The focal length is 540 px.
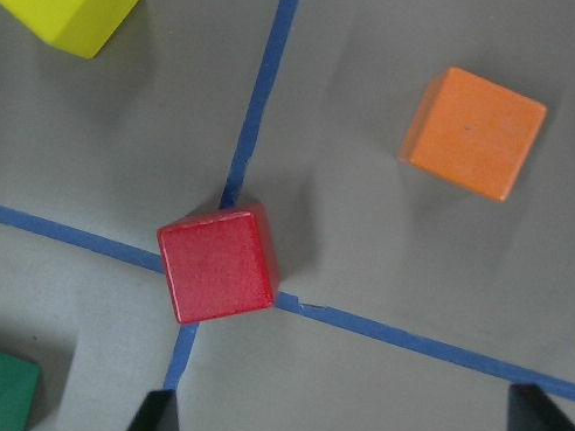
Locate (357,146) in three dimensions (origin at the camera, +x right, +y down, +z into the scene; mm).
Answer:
(39, -38, 301)

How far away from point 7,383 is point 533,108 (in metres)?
0.305

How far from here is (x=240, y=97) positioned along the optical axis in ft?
0.993

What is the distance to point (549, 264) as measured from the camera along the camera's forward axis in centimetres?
30.1

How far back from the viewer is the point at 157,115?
307 mm

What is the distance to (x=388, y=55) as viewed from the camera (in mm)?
294

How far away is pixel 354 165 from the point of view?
302mm

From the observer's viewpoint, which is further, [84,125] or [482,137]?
[84,125]

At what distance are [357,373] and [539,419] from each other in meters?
0.197

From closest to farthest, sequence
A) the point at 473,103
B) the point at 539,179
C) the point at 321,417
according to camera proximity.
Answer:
the point at 473,103 < the point at 539,179 < the point at 321,417

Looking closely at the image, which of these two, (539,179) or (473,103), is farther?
(539,179)

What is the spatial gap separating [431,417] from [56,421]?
223mm

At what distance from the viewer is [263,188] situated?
1.010 ft

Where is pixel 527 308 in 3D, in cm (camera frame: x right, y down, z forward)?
(13.5, 5.3, 30.5)

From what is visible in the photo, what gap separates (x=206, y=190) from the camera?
31.0cm

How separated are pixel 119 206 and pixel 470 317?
0.210m

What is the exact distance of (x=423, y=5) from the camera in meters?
0.290

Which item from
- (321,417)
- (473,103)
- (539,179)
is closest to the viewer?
(473,103)

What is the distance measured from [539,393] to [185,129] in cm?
22.9

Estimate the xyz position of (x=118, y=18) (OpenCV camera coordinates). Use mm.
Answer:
(-91, -107, 293)

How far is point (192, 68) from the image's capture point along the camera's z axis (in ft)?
0.993

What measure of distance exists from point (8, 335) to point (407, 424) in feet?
0.791

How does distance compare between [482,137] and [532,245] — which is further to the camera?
[532,245]
